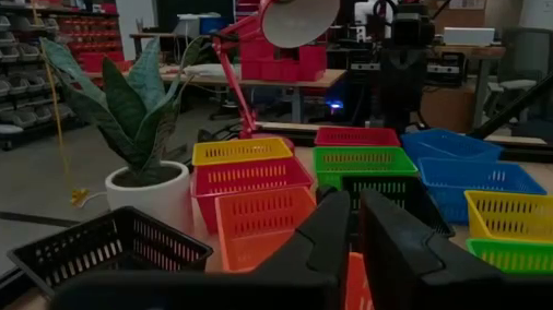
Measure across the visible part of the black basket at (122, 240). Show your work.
True span: about 16.7 cm
Edge pixels: (16, 264), (185, 235)
Span in the image = sqrt((185 - 16)^2 + (264 - 235)^2) = 171 px
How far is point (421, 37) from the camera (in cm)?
57.2
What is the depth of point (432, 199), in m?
0.46
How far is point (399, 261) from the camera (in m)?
0.07
